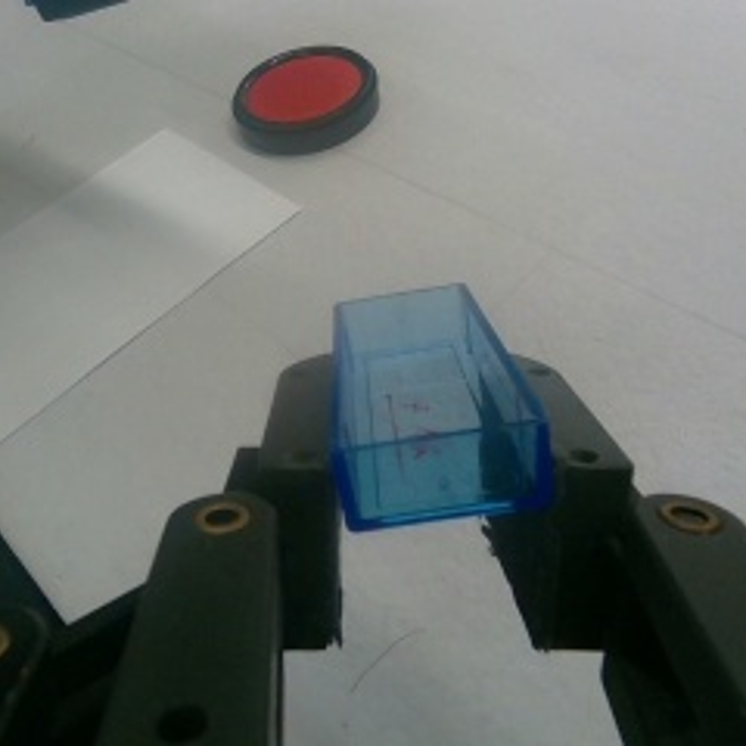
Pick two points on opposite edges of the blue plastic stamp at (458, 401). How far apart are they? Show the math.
Physical size ≈ 2.5 cm
Edges: (334, 417), (531, 393)
Size in the image = √((531 − 334)² + (417 − 393)²) = 198 px
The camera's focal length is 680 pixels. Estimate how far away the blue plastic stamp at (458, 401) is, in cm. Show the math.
Distance = focal length × physical size ÷ size in the image = 680 × 2.5 ÷ 198 = 8.6 cm
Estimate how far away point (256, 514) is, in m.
0.07
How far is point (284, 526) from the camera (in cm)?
7.8
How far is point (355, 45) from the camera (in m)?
0.35
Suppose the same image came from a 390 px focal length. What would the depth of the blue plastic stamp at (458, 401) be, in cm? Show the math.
Distance = focal length × physical size ÷ size in the image = 390 × 2.5 ÷ 198 = 4.9 cm
